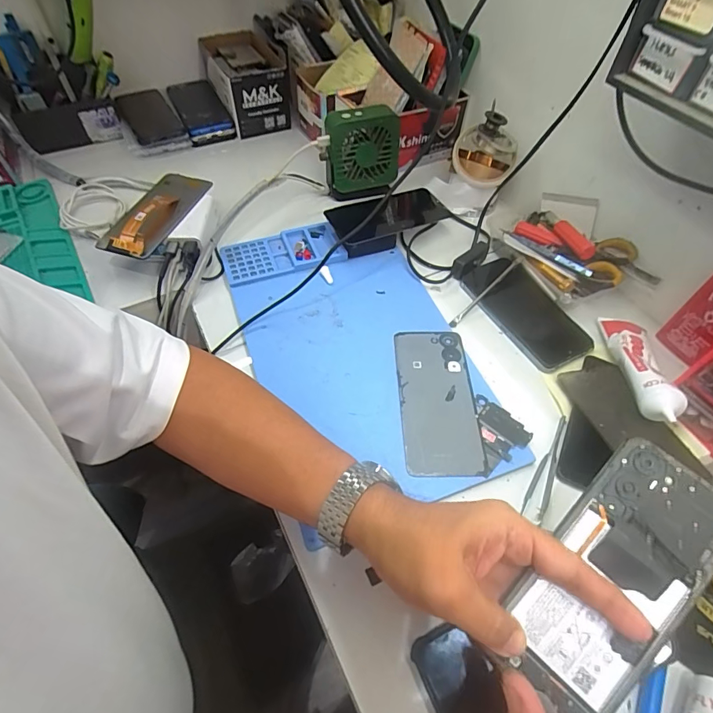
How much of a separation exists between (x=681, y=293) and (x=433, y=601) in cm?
44.3

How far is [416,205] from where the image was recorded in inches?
29.05

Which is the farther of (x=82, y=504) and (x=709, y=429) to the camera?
(x=709, y=429)

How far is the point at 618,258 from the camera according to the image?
49.1 cm

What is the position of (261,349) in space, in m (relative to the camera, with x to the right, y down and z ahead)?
(-0.100, -0.007, 0.443)

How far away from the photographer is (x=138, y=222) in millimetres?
491

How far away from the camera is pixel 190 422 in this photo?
0.337m

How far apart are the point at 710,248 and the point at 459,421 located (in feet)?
1.044

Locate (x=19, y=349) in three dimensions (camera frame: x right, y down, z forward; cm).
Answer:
(-20.1, -0.4, 25.1)

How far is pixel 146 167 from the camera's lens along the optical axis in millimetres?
717

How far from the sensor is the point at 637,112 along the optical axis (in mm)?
342

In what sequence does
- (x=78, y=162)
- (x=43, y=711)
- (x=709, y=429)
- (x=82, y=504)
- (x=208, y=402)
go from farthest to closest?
(x=78, y=162)
(x=709, y=429)
(x=208, y=402)
(x=82, y=504)
(x=43, y=711)

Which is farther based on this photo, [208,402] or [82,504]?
[208,402]

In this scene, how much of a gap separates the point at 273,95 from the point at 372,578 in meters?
0.699

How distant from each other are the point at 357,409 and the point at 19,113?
2.283 feet

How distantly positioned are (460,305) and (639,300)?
0.682 feet

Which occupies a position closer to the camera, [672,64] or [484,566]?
[484,566]

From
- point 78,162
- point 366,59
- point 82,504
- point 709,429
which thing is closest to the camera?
point 82,504

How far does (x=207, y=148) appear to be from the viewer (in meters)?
0.695

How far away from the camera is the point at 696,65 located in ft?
0.966

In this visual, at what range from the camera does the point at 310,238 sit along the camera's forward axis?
0.538 metres

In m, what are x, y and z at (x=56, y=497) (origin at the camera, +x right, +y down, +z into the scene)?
(-0.184, 0.087, 0.258)

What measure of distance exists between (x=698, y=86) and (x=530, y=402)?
10.89 inches
